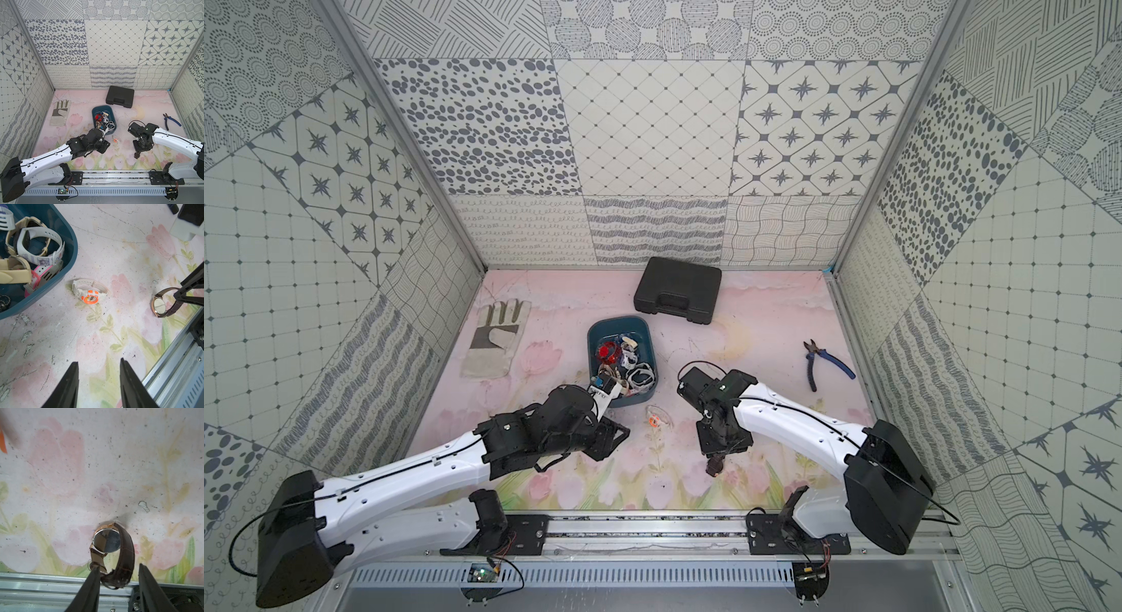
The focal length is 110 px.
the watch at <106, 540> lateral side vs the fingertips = Left
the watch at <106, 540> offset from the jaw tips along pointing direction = 2 inches
